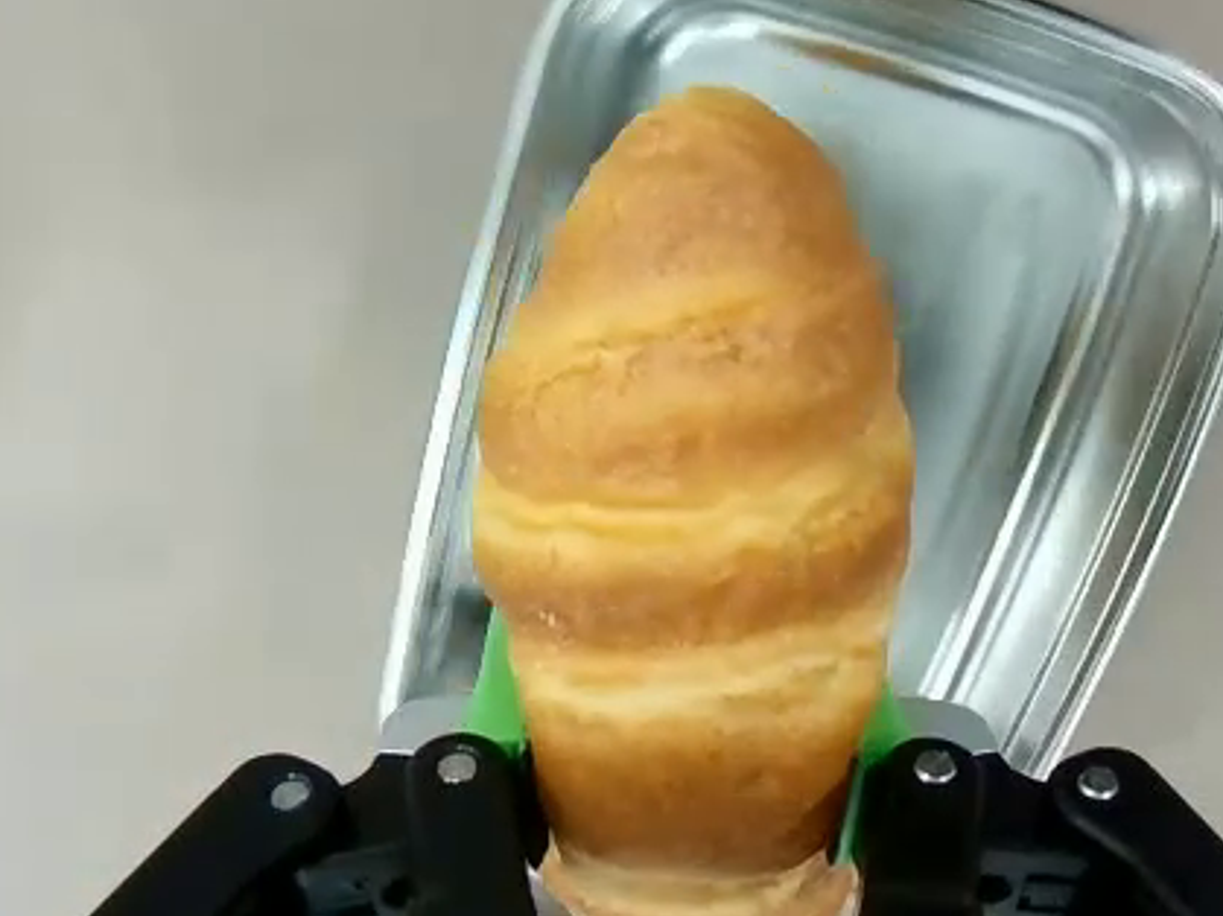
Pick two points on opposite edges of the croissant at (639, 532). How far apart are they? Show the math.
Actual size ~ 4.6 cm
Endpoints: (470, 518), (906, 555)
Size in the image = sqrt((906 - 470)**2 + (555 - 518)**2) = 438 px
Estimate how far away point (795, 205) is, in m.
0.104
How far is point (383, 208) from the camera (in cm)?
23.1
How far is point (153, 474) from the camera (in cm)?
25.6
